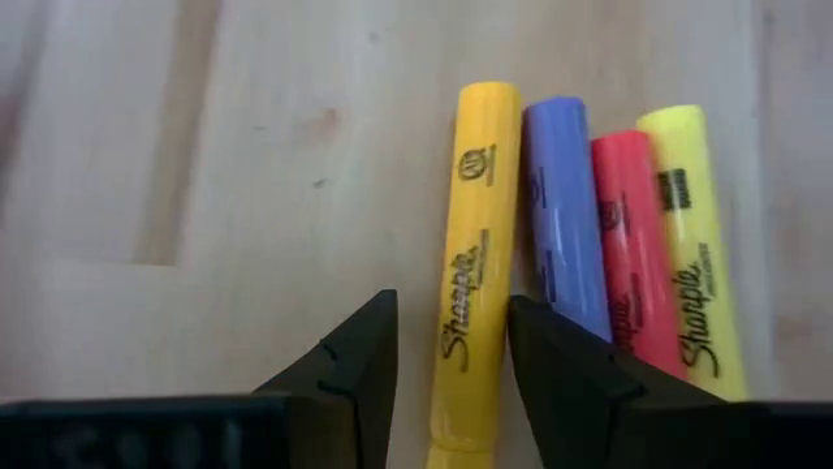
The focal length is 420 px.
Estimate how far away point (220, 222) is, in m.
0.113
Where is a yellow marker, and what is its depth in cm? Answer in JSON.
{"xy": [487, 138], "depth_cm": 11.1}
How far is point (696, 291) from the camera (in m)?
0.108
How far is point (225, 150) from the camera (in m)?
0.116
